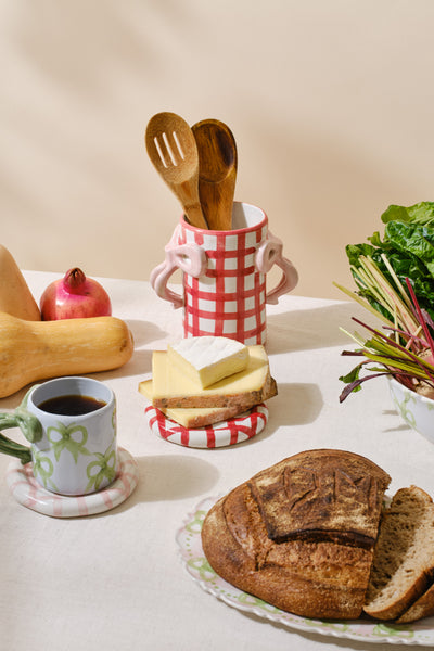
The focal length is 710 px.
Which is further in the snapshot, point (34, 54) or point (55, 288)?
point (34, 54)

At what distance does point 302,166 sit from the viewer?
7.88 feet

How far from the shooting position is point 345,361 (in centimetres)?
133

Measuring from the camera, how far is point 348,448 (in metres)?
1.07

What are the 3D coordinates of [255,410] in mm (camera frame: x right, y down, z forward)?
(61, 134, 1112)

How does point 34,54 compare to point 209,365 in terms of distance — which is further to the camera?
point 34,54

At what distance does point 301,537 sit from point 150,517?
0.76ft

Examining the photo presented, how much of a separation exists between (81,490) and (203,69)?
1.76 metres

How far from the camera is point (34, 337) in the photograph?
3.90 feet

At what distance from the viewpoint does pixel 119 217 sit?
265cm

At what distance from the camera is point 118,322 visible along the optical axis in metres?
1.26

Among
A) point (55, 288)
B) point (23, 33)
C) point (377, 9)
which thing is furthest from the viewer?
point (23, 33)

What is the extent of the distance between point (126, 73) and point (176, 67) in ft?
0.58

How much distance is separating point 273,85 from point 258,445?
1552mm

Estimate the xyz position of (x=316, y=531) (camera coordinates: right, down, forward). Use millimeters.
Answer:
(107, 221, 761)

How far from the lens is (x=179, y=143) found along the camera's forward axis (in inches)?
49.6

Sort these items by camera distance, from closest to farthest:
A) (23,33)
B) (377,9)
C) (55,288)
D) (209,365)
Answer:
(209,365) → (55,288) → (377,9) → (23,33)

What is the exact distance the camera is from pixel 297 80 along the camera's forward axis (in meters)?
2.26

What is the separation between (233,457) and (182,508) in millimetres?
138

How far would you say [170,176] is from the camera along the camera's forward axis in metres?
1.25

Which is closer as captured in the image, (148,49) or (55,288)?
(55,288)

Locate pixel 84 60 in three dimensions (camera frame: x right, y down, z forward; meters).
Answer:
(-0.45, -0.90, 2.41)

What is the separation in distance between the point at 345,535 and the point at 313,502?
2.1 inches
